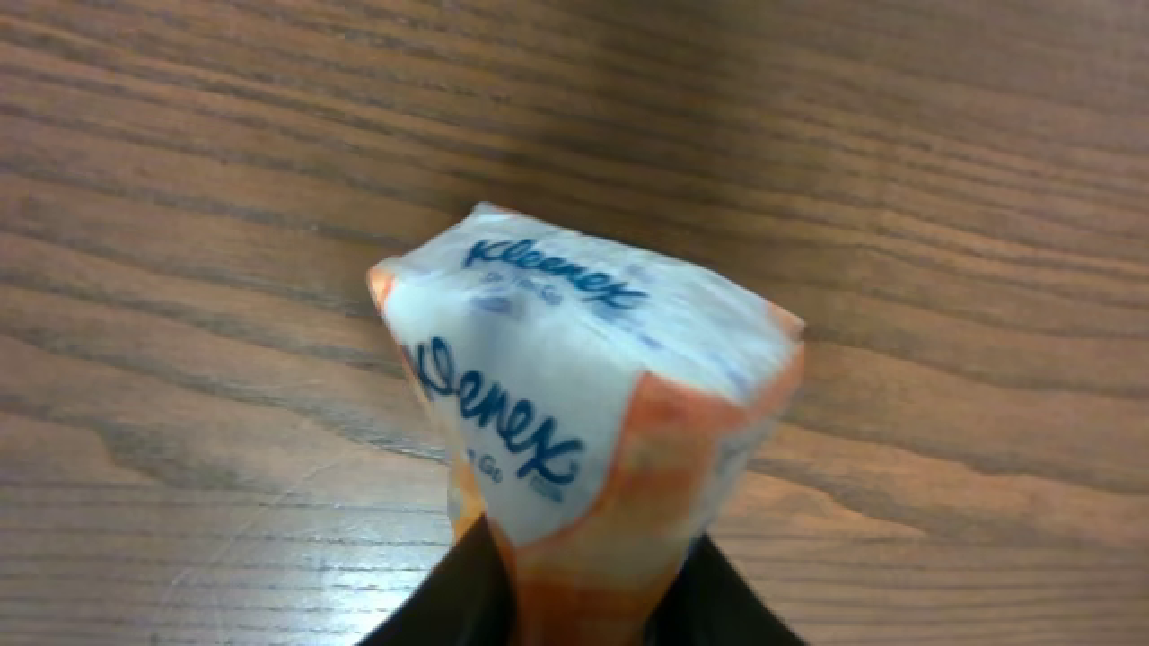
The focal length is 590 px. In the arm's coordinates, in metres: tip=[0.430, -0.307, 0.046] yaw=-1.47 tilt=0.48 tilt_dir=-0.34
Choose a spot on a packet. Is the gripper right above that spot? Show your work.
Packet: pixel (604, 366)
Spot straight below the gripper: (572, 530)
Gap right in the image ≈ 0.001 m
Gap up in the image ≈ 0.028 m
Image right, in the arm's axes = (cos(yaw), sin(yaw)) = (cos(-1.47), sin(-1.47)) = (0.101, -0.995)
Image up, in the arm's axes = (-sin(yaw), cos(yaw)) = (0.995, 0.101)
Move = gap right · image right + gap up · image up = 0.001 · (0.101, -0.995) + 0.028 · (0.995, 0.101) = (0.028, 0.002) m
Goal = tip + move = (0.430, -0.307) + (0.028, 0.002) = (0.458, -0.305) m
Distance to move = √(0.028² + 0.002²) = 0.028 m
Lined up (within 0.02 m)? 0.028 ≥ 0.02, so no
